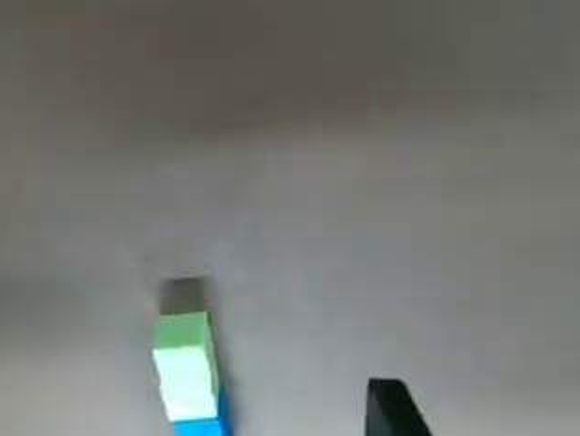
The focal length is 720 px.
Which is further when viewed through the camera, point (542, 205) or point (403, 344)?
point (403, 344)

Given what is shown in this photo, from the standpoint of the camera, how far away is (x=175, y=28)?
22.6 centimetres

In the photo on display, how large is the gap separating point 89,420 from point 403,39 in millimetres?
211

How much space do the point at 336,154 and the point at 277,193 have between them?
0.026 metres

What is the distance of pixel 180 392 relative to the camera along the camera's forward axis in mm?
279

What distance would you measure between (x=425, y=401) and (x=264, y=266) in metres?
0.096

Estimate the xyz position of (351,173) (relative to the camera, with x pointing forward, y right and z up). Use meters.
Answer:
(0.257, 0.021, 0.016)

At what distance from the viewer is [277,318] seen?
0.290m

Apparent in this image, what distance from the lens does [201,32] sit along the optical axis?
0.227m

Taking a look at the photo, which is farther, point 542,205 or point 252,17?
point 542,205

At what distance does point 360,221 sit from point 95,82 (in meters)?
0.107

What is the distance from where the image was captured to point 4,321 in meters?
0.288

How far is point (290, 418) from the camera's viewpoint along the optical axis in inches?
12.60

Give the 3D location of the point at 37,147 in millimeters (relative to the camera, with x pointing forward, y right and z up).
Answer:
(247, -90, 25)

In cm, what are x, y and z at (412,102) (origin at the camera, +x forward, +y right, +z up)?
(24.4, 4.0, 3.9)

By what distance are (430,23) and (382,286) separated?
4.07 inches

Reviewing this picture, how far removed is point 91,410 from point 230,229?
0.374ft

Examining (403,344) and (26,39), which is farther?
(403,344)

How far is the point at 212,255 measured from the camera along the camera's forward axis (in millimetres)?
273

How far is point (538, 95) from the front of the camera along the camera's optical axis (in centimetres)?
24.4

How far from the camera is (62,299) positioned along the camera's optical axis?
0.927 feet

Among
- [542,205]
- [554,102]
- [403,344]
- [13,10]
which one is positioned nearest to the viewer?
[13,10]

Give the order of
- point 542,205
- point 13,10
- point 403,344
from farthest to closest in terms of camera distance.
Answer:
1. point 403,344
2. point 542,205
3. point 13,10
